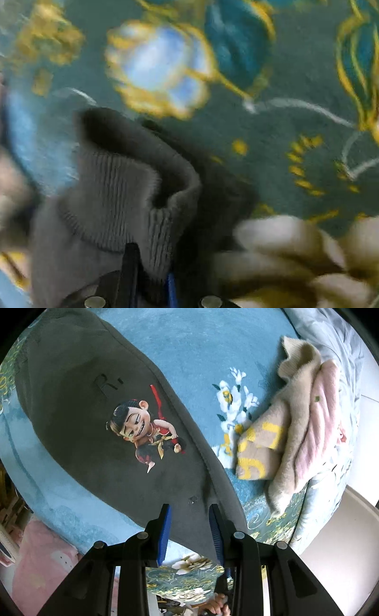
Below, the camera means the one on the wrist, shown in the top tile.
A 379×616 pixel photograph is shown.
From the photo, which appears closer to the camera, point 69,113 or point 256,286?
point 256,286

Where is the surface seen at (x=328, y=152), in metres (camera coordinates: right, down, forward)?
(0.073, -0.002, 0.127)

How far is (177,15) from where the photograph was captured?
6.14 inches

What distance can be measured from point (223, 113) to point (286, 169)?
4.7 centimetres

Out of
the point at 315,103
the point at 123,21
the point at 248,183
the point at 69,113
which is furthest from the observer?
the point at 69,113

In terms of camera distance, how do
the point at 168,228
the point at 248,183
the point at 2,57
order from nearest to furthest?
the point at 168,228, the point at 248,183, the point at 2,57

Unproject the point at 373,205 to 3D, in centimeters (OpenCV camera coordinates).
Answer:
(10.0, 2.4, 11.7)

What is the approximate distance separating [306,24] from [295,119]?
52mm

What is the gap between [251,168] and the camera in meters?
0.15

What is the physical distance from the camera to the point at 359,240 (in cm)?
12.2

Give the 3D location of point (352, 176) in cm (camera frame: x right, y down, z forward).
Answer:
(8.6, 0.9, 12.1)

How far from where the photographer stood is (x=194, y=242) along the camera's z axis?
0.558ft

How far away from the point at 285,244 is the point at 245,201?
3.5 cm

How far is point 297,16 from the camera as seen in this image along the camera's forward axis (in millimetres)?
122

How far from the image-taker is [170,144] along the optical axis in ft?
0.57

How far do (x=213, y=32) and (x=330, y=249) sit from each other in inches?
5.49

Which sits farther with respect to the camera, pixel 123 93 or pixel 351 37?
pixel 123 93

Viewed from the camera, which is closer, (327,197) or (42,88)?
(327,197)

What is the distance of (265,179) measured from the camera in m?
0.15

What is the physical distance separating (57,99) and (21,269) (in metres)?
0.27

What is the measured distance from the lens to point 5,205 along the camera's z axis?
0.23 meters

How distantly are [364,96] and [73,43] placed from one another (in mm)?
220

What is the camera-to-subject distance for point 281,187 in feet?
0.46
